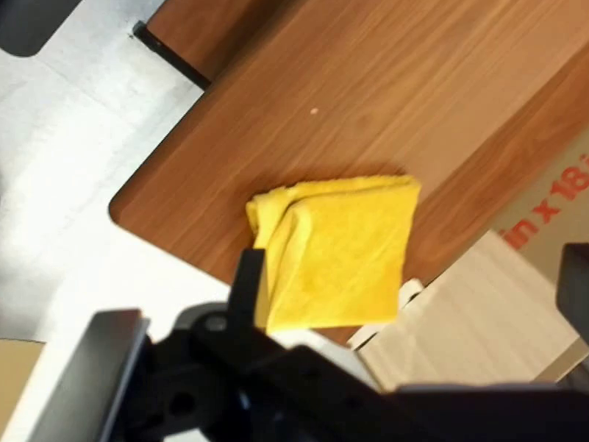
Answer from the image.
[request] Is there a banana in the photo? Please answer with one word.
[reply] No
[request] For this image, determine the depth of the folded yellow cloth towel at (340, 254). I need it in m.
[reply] 0.546
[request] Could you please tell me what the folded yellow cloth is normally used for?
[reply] It is normally used for wiping or drying things.
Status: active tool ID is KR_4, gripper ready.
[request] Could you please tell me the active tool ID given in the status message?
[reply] The active tool ID is KR_4.
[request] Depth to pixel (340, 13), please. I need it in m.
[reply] 0.434
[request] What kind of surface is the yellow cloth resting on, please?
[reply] It is resting on a brown wood-grain tabletop.
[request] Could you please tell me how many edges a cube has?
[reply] A cube has 12 edges.
